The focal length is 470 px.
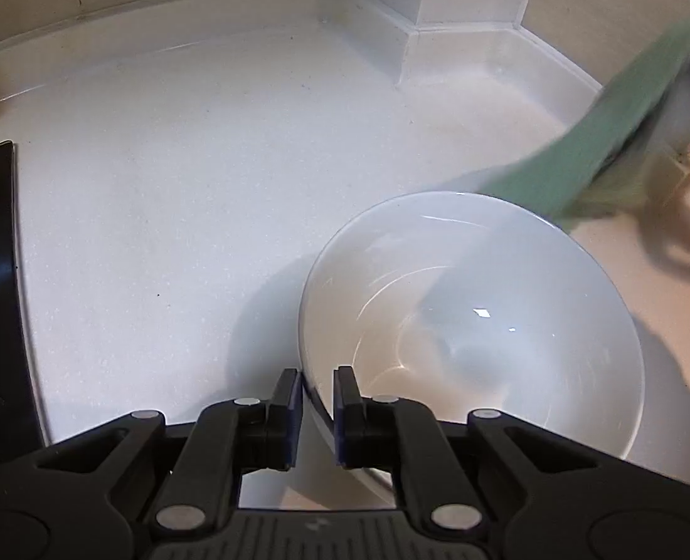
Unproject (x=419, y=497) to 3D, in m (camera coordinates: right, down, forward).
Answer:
(0.012, 0.033, 0.065)

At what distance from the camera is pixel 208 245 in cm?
28.3

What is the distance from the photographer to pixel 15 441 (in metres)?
0.18

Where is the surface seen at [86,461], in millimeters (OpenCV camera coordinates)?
(-49, 35, 75)

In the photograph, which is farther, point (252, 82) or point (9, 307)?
point (252, 82)

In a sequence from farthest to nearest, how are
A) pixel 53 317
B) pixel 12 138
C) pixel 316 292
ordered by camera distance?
pixel 12 138, pixel 53 317, pixel 316 292

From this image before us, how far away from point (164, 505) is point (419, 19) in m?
0.44

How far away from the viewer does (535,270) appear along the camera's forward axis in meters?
0.23

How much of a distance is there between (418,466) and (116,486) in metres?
0.05

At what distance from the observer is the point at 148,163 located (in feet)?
1.05

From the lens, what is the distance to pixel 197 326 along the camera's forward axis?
24.9 centimetres

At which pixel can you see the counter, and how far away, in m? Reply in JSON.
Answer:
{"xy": [196, 158], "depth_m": 0.330}

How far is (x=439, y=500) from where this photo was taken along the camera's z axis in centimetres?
6.5

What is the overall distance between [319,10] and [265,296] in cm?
38.5

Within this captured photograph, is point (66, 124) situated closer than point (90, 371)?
No

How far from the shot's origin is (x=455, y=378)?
0.24m

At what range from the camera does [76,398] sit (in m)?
0.21

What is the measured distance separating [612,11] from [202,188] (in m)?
0.40
